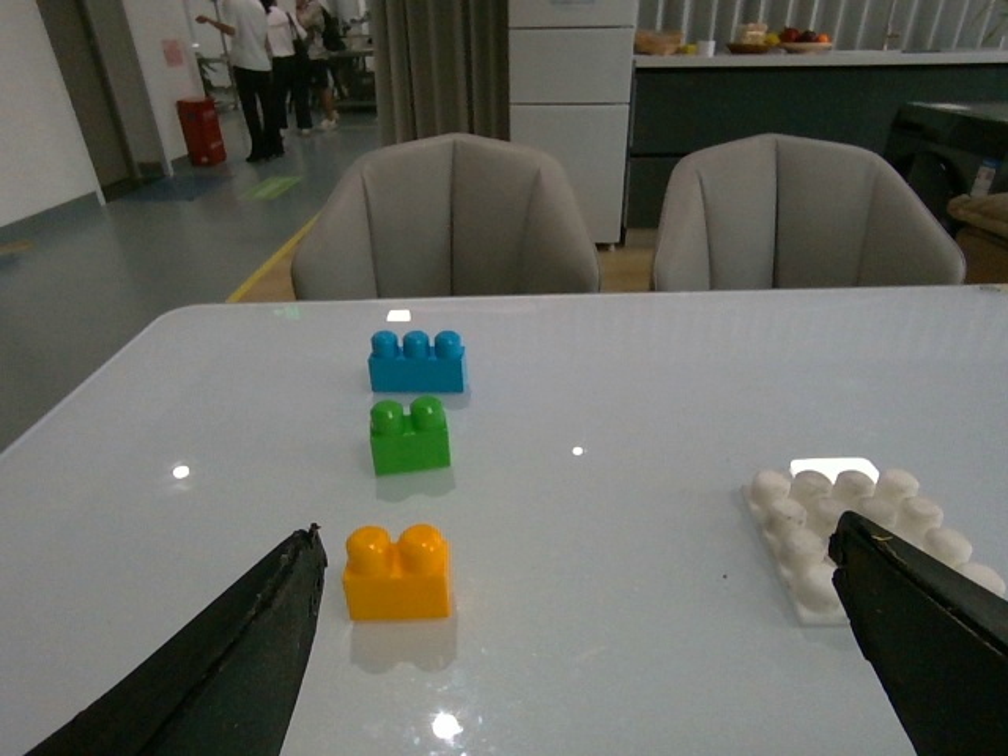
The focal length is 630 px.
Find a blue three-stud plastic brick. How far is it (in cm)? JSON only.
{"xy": [418, 369], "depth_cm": 63.2}
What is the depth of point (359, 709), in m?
0.350
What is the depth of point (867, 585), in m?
0.091
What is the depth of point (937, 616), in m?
0.077
